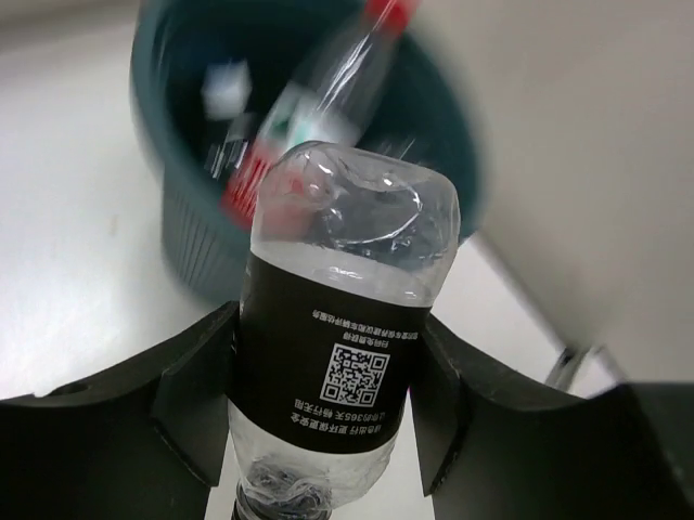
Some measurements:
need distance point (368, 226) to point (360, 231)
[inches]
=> 0.1
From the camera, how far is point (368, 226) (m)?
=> 0.108
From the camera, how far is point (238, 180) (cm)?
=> 30.9
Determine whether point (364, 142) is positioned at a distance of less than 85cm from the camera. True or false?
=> True.
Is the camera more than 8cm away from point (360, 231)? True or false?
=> True.
